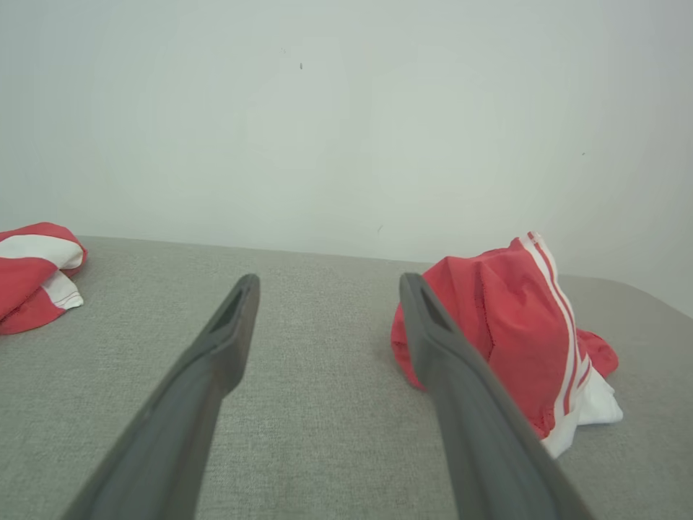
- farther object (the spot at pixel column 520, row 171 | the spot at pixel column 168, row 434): spot at pixel column 520, row 171
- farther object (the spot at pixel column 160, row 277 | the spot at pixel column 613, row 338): spot at pixel column 613, row 338
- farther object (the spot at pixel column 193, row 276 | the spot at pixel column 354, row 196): spot at pixel column 354, row 196
